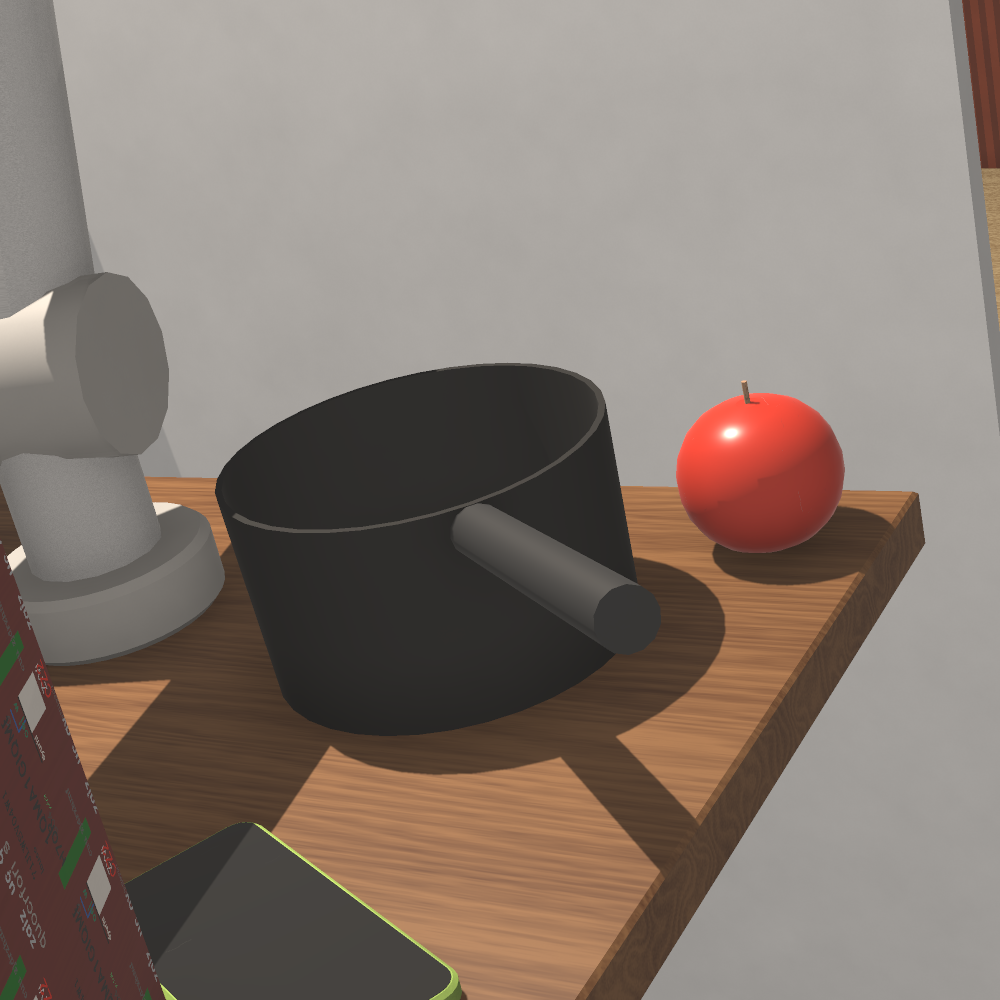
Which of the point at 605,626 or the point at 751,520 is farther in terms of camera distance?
the point at 751,520

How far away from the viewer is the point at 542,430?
0.858m

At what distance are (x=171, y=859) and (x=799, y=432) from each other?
1.047 ft

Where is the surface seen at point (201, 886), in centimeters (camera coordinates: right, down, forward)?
(-10.8, 14.0, 67.7)

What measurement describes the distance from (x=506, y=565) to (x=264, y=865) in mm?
145

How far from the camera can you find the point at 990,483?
0.956 metres

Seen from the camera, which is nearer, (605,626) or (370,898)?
(605,626)

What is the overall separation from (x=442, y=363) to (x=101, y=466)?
0.269 m

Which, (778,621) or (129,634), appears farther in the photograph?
(129,634)

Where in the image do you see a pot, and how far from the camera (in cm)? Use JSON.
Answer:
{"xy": [419, 581], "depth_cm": 72.7}

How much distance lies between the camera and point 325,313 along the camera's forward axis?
111.2 cm

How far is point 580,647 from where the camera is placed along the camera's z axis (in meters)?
0.765

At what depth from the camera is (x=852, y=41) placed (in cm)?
88.5

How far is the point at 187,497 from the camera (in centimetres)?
105.5

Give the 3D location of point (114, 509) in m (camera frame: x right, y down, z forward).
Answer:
(-0.183, 0.005, 0.885)

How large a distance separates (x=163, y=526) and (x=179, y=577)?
0.160 ft

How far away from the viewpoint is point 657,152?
960 millimetres

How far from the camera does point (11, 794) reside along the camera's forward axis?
0.509 m
